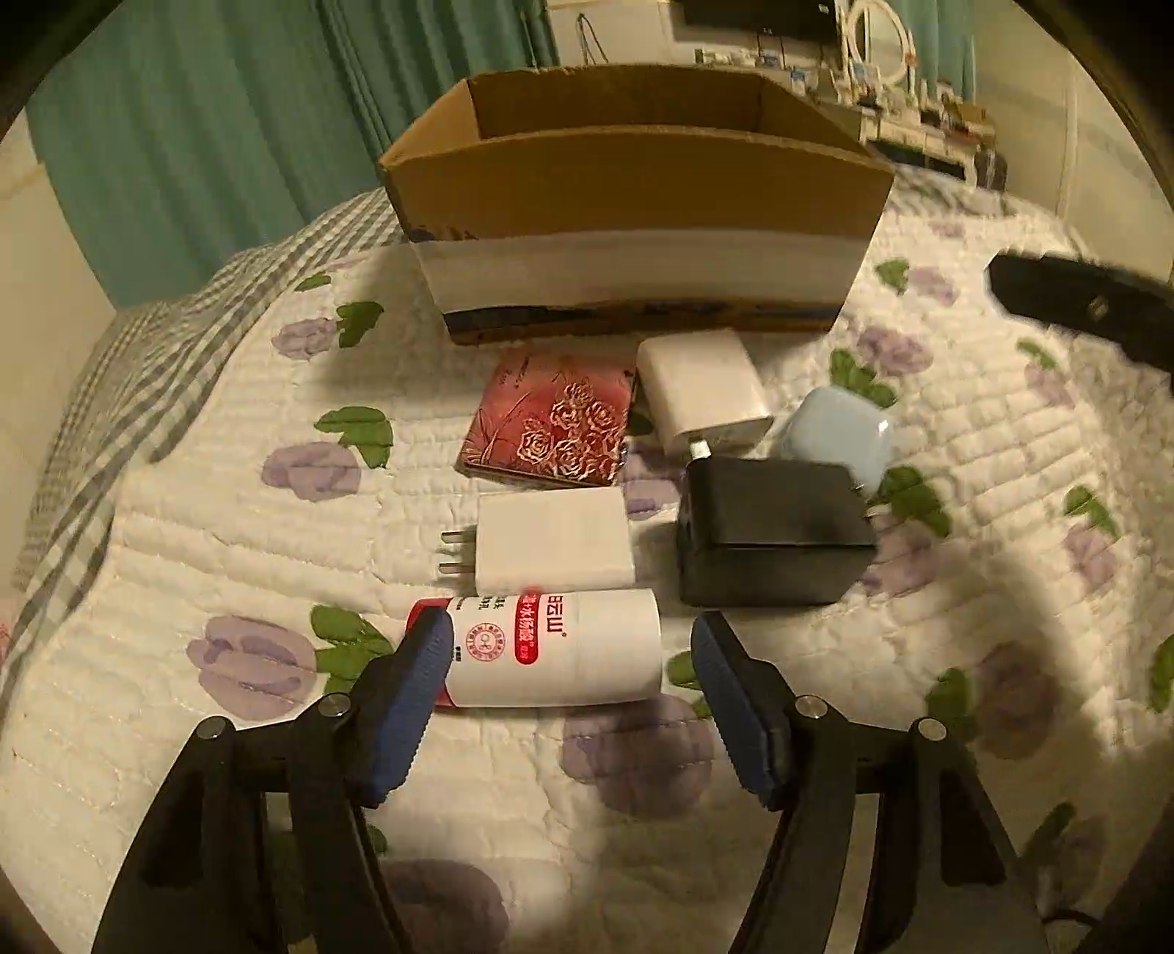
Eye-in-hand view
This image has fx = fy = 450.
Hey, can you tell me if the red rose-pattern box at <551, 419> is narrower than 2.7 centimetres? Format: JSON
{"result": false}
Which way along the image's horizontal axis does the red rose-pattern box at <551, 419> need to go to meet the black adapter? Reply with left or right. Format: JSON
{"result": "right"}
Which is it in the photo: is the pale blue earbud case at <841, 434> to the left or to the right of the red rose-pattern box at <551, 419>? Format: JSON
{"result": "right"}
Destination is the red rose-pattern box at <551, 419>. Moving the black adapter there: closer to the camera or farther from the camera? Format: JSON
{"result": "farther"}
